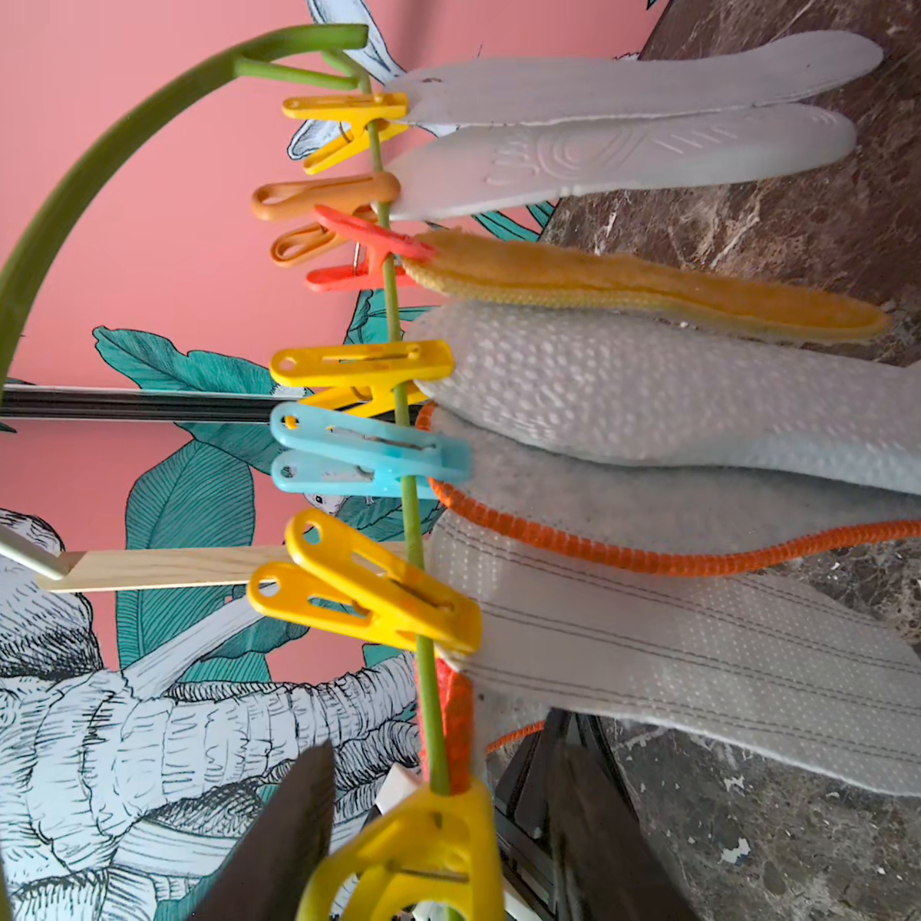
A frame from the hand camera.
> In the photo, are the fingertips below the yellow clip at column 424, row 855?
No.
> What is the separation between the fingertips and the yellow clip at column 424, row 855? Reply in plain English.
Around 0.013 metres to the yellow clip at column 424, row 855.
